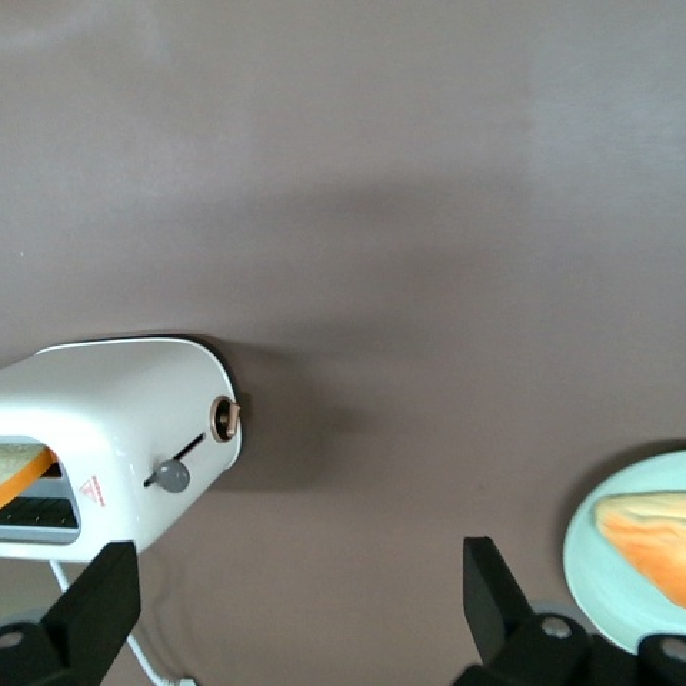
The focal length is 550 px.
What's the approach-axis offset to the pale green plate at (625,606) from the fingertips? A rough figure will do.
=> Roughly 27 centimetres.
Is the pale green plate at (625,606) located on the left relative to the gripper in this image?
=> No.
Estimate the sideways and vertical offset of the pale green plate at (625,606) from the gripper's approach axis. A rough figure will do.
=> 24 centimetres right, then 20 centimetres down.
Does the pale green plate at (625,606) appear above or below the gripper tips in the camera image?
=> Below.
